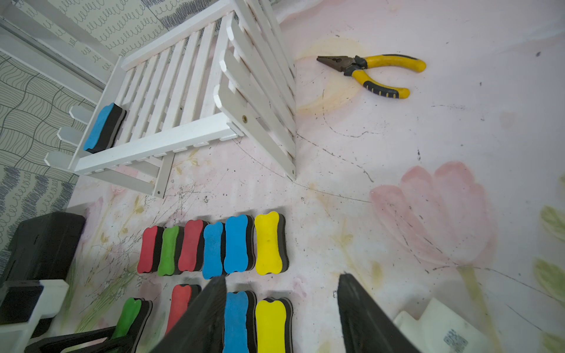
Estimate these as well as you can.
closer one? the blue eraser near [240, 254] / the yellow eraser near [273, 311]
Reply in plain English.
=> The yellow eraser, by the look of it.
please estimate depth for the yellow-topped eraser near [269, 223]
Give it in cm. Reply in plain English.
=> Roughly 25.9 centimeters from the viewpoint.
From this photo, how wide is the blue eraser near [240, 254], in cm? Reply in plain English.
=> 3.9 centimeters or so.
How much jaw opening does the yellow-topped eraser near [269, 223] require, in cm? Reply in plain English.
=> Close to 3.6 centimeters.
